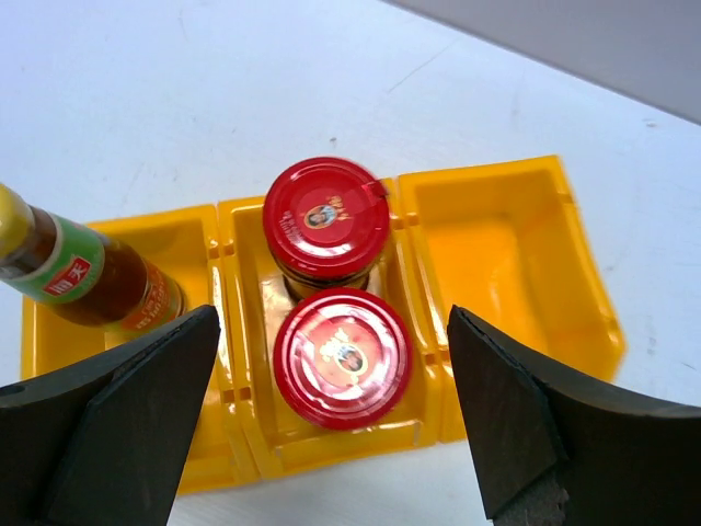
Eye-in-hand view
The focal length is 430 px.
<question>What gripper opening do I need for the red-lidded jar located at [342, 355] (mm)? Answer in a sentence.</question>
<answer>To fit around the red-lidded jar located at [342, 355], the fingers should spread 65 mm.</answer>
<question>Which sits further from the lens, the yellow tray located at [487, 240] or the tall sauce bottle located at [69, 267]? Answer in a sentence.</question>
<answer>As for the tall sauce bottle located at [69, 267] and the yellow tray located at [487, 240], the farther away is the yellow tray.</answer>
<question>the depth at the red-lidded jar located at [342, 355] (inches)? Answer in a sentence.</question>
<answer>Looking through the camera, the red-lidded jar located at [342, 355] is about 7.8 in away.</answer>
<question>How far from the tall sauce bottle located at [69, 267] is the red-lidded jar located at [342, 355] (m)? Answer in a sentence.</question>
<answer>Measured in 3D, the distance from the red-lidded jar located at [342, 355] to the tall sauce bottle located at [69, 267] is 0.130 m.</answer>
